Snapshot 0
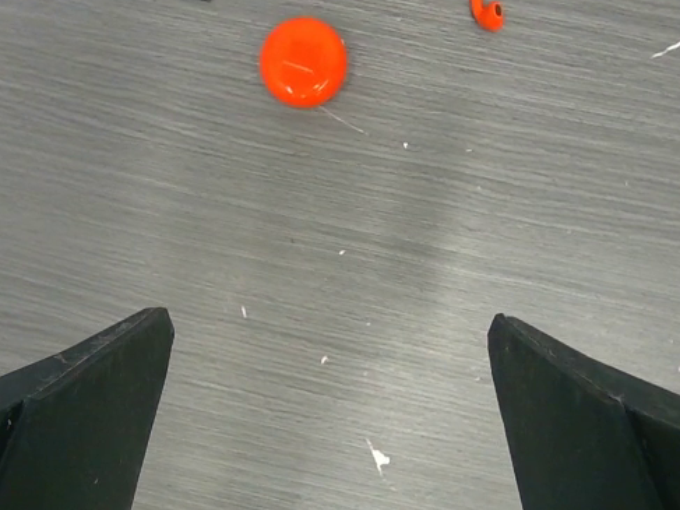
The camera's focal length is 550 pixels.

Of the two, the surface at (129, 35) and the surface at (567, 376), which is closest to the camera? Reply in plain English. Of the surface at (129, 35) and the surface at (567, 376), the shallower in depth is the surface at (567, 376).
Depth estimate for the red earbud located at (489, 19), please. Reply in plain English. From where the picture was taken, the red earbud located at (489, 19) is about 12.0 in away.
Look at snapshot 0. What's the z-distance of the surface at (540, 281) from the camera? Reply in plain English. The photo places the surface at (540, 281) at a depth of 12.6 in.
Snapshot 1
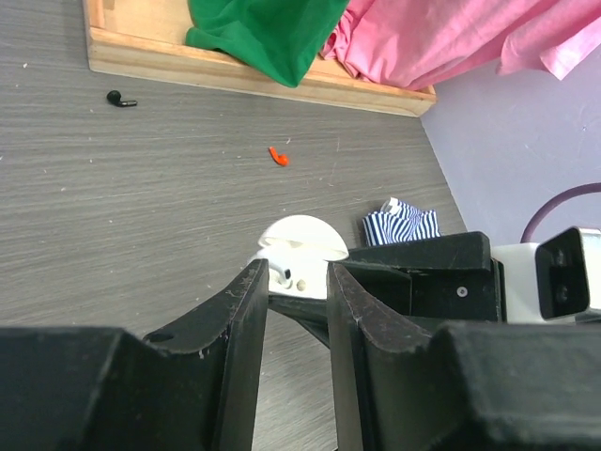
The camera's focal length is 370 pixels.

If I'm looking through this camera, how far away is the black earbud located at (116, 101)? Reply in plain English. The distance between the lens and the black earbud located at (116, 101) is 16.4 in.
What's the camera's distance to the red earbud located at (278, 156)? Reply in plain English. From where the picture was taken, the red earbud located at (278, 156) is about 20.1 in away.
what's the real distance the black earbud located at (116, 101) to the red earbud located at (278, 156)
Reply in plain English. Measured point to point, the black earbud located at (116, 101) and the red earbud located at (278, 156) are 8.2 in apart.
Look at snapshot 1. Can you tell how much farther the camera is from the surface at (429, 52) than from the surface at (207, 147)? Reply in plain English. From the viewpoint, the surface at (429, 52) is farther than the surface at (207, 147) by approximately 4.4 in.
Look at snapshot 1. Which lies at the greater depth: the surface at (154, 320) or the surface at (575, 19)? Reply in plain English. Of the surface at (154, 320) and the surface at (575, 19), the one farther from the camera is the surface at (575, 19).
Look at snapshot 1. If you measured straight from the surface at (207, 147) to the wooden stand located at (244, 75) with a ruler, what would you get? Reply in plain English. The distance of the surface at (207, 147) from the wooden stand located at (244, 75) is about 4.5 in.
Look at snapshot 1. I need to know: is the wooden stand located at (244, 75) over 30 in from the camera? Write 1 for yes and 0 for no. 0
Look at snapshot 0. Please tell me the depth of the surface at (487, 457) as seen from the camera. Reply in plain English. The distance between the lens and the surface at (487, 457) is 12.9 in.
